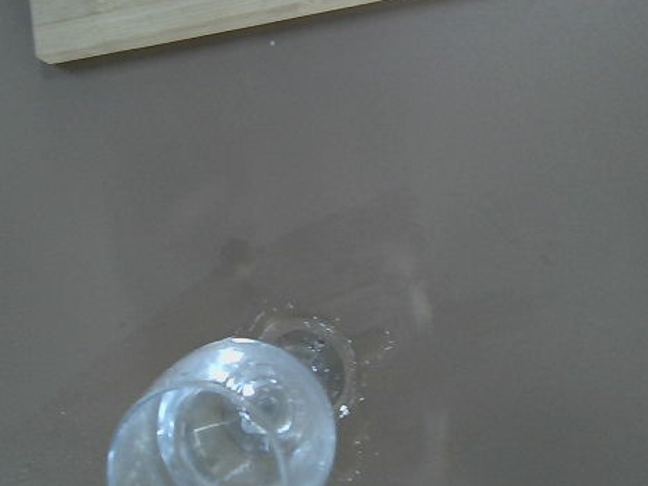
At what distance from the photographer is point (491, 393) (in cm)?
38.1

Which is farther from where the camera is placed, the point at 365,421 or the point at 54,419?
the point at 54,419

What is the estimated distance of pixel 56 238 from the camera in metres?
0.424

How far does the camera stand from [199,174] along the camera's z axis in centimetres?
41.1

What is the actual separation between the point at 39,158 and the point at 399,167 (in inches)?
9.50

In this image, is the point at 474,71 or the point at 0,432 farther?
the point at 0,432

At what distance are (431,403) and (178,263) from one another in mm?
180

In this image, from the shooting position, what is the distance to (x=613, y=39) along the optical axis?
37.8 cm

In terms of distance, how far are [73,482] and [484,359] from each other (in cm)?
28.1

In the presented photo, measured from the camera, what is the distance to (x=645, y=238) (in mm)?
372

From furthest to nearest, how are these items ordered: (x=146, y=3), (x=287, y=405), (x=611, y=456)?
(x=146, y=3), (x=611, y=456), (x=287, y=405)

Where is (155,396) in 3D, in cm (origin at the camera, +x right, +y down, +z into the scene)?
(-5.8, 5.2, 21.5)

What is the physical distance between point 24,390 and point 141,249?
0.129 m

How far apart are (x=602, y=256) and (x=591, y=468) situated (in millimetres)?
120

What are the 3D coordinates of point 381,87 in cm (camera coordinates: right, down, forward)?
(3.4, -9.4, 39.6)

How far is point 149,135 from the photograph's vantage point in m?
0.417

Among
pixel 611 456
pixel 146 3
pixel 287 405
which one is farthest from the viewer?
pixel 146 3

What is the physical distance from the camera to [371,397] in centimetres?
39.0

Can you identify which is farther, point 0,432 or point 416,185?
point 0,432

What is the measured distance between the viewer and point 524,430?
37.7cm

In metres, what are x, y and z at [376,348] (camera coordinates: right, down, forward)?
(0.032, 0.064, 0.391)

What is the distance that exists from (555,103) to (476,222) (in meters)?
0.080

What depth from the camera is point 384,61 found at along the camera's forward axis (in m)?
0.396
